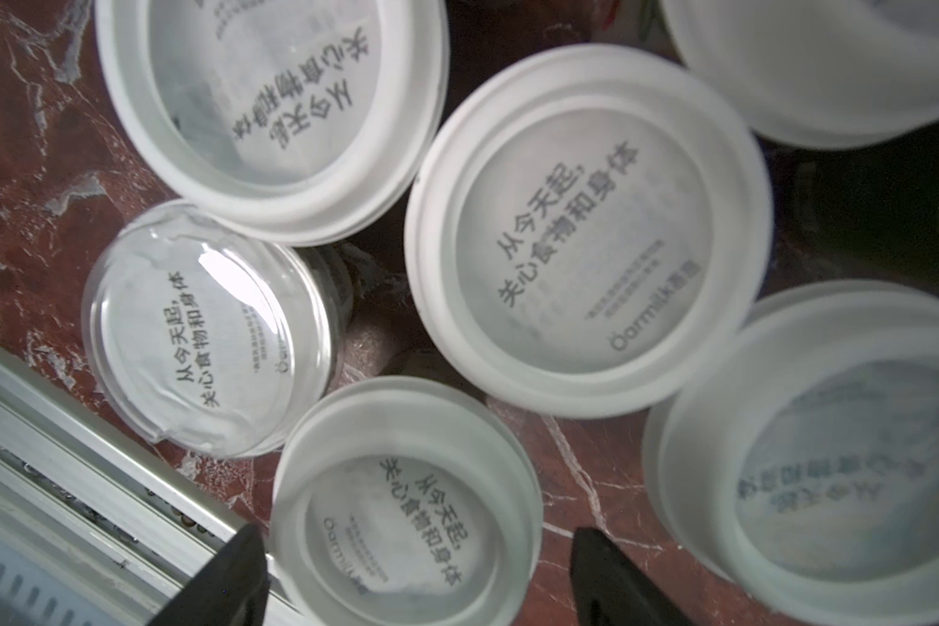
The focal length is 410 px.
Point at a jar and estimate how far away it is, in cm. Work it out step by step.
Location: (405, 526)
Endpoints: (274, 479), (536, 562)
Size in pixels = sqrt((536 - 274)**2 + (562 - 479)**2) = 275 px
Actual size ~ 6.8 cm
Depth = focal length * actual size / size in pixels = 410 * 6.8 / 275 = 10.1 cm
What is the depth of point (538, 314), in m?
0.094
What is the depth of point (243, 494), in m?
0.199
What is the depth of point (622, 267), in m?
0.086
